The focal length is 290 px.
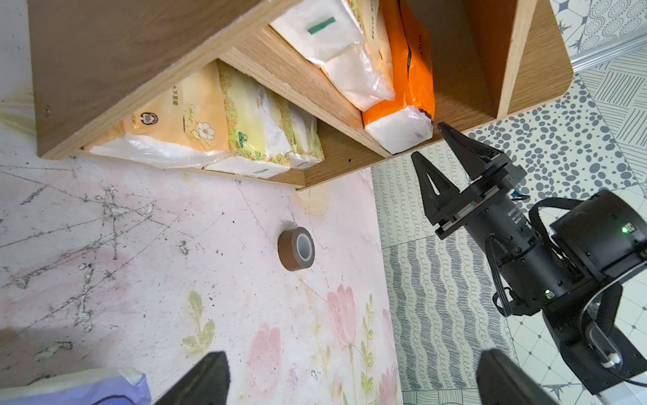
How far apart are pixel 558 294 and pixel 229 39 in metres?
0.34

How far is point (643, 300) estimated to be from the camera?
0.52 meters

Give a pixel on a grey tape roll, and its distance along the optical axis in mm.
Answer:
(297,249), 413 mm

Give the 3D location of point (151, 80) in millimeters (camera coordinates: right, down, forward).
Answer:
(-91, -61, 167)

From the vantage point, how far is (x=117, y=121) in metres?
0.20

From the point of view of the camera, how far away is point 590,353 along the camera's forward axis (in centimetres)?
24.9

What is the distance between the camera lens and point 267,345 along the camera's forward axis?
14.10 inches

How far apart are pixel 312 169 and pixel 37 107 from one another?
31.4cm

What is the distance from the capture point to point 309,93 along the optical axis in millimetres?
222

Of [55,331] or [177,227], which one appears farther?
[177,227]

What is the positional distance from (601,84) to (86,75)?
100.7cm

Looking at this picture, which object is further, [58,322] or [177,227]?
[177,227]

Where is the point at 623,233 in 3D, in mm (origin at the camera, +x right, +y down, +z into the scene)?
(271, 26, 234)

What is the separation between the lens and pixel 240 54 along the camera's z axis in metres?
0.16

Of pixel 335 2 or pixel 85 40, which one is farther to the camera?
pixel 85 40

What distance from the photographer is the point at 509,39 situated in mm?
192

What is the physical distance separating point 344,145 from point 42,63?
32.5cm

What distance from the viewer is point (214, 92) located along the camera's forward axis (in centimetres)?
28.9
